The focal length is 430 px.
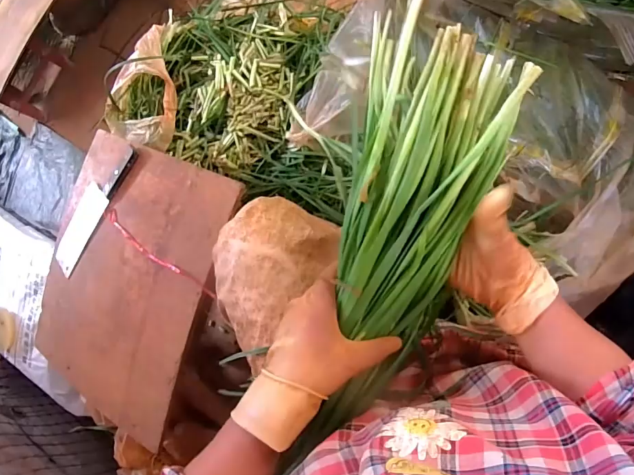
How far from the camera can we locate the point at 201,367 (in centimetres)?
76.0

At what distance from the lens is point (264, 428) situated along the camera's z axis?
0.957 ft

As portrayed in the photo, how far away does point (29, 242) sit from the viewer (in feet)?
2.800

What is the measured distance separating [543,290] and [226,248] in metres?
0.319

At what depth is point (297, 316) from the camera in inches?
13.36

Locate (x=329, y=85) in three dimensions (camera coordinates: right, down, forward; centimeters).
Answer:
(1.4, -22.6, 60.4)

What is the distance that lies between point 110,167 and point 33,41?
45.04 inches

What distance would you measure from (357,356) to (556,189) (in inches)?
17.17

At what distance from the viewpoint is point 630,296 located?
1.404 feet

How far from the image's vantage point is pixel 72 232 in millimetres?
692

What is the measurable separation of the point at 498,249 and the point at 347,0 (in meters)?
0.832

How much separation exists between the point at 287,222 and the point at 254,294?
3.39 inches

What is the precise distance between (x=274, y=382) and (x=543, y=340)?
0.706ft

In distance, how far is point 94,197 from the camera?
27.15 inches

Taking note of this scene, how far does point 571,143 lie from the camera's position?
59.0 centimetres

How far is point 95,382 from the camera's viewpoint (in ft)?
2.110

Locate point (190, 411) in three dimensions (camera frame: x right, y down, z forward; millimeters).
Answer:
(-245, 320, 717)

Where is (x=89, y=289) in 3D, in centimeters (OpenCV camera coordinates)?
(-40.1, 9.3, 66.0)
